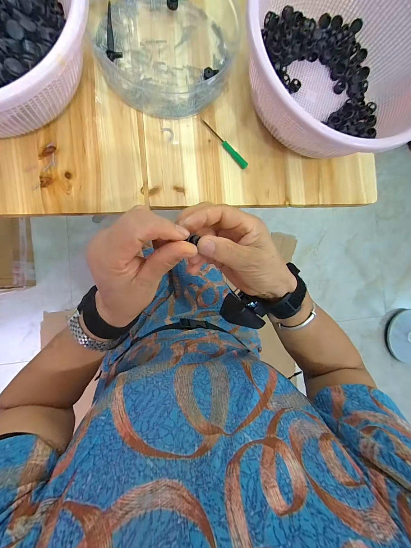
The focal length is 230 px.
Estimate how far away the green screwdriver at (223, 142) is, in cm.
34.8
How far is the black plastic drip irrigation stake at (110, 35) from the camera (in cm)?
32.2
